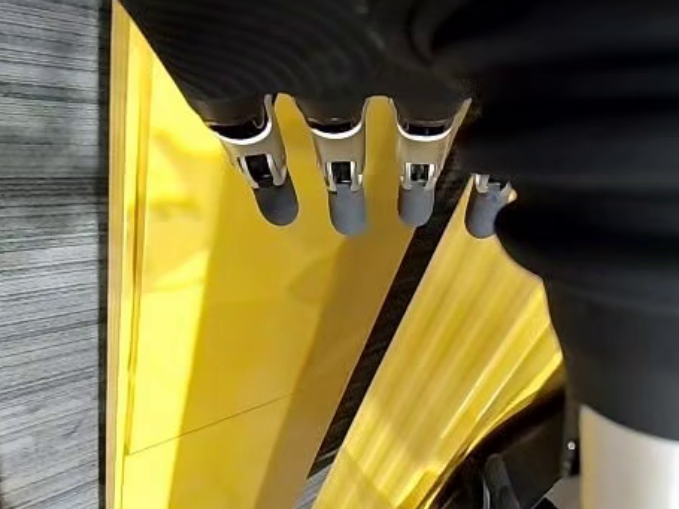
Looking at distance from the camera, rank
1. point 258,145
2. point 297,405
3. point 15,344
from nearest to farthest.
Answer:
point 258,145 → point 15,344 → point 297,405

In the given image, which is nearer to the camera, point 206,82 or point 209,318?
point 206,82

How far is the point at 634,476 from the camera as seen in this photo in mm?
70

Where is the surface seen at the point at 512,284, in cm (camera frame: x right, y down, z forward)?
(6.1, 1.0, 16.0)

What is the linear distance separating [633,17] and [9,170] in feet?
2.122

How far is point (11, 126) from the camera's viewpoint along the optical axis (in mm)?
539

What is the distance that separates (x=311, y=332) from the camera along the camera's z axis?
750 mm

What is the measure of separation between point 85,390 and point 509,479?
0.744m

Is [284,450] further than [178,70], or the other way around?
[284,450]

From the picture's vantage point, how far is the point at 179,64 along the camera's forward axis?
89 mm

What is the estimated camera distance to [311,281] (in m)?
0.682

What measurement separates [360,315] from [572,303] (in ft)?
2.498

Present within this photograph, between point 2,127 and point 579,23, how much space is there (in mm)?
621

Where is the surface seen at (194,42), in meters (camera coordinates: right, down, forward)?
(-0.023, -0.033, 0.083)

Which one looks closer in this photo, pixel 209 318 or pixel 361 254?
pixel 209 318

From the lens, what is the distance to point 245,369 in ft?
2.283

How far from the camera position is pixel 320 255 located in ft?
2.183

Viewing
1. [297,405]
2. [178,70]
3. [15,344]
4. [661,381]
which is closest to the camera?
[661,381]

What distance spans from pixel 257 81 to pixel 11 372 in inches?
30.32

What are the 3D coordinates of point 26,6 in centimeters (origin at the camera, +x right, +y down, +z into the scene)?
(-29.0, -22.7, 49.6)

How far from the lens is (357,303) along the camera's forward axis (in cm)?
79.1

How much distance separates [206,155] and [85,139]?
7.87 inches

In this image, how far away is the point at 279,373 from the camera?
75.7cm
